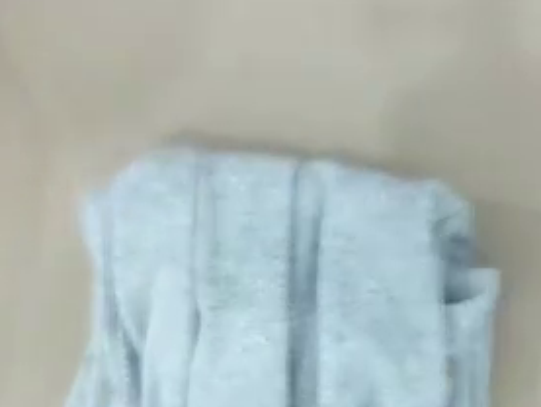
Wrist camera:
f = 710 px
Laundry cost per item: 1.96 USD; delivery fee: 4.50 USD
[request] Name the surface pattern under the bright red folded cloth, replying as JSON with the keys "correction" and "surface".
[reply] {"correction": "The cloth is pale blue-grey, not bright red.", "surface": "plain beige, with no clear pattern"}
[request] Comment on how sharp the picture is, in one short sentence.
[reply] The picture is blurry, with soft edges and little fine detail.
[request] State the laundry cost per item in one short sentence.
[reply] The laundry cost per item is 1.96 USD.
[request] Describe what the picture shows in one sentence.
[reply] A pale blue-grey piece of fabric with several folds lies on a plain beige surface.
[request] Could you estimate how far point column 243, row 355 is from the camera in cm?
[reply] Depth: 26.4 cm.
